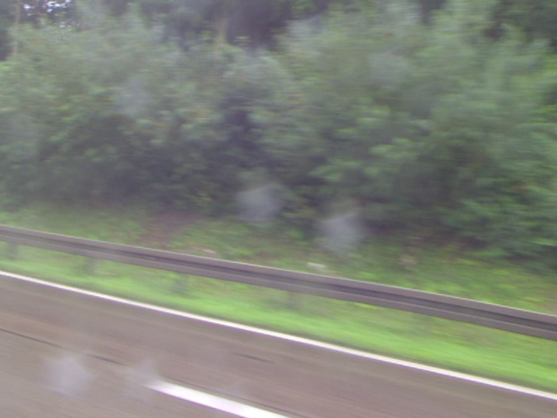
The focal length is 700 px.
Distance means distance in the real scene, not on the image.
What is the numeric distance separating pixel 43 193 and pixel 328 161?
9041 millimetres

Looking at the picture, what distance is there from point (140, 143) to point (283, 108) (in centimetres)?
424

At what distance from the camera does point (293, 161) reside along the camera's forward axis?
615 inches

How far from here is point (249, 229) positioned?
53.6 ft

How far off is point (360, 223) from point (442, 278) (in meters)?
2.56

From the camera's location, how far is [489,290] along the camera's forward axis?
1324 centimetres

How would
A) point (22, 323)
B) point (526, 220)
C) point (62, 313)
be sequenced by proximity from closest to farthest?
1. point (22, 323)
2. point (62, 313)
3. point (526, 220)

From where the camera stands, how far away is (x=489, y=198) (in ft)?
46.0

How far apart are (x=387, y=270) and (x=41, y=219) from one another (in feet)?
32.6

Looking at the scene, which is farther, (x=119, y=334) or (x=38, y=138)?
(x=38, y=138)

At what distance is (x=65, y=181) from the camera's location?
750 inches

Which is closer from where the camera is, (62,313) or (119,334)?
(119,334)

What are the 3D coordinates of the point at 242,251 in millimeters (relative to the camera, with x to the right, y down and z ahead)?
(-814, 907, 15539)

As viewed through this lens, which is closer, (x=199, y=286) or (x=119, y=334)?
(x=119, y=334)

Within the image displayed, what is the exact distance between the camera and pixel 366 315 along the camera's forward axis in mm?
12797

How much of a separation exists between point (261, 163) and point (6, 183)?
26.2 ft

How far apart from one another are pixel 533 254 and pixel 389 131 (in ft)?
13.9

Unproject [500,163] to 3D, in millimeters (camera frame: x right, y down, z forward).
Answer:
(4159, -832, 13537)

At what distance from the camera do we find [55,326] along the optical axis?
7.88 metres

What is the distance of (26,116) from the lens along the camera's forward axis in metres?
16.6

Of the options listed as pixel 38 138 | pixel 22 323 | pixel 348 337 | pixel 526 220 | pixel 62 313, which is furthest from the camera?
pixel 38 138

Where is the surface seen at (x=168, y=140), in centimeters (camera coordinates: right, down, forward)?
(-264, -156, 1650)

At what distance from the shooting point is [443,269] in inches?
549
